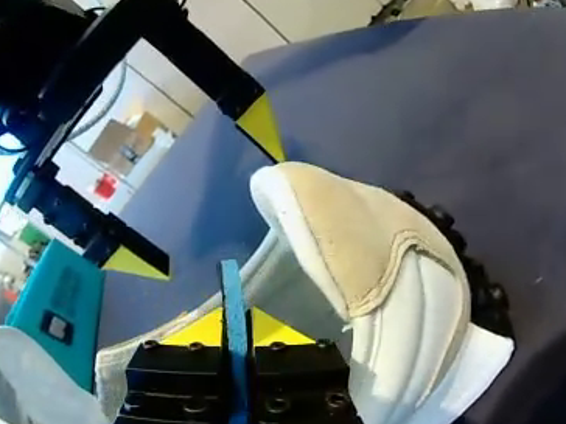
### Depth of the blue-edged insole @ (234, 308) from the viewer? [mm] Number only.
113

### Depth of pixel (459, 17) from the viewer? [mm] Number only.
262

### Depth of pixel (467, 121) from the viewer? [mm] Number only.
201

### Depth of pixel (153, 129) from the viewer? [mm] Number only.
1644

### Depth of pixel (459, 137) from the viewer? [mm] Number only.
200

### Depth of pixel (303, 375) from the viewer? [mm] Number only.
78

